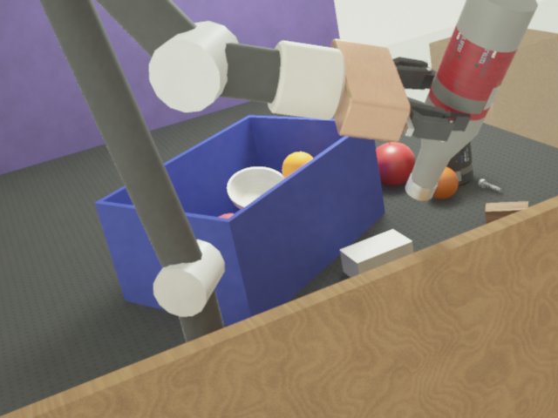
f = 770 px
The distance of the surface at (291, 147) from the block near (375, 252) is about 33 cm.
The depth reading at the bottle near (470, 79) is 69 cm.
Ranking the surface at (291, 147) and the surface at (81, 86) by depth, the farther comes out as the surface at (291, 147).
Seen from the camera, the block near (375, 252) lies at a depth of 113 cm.
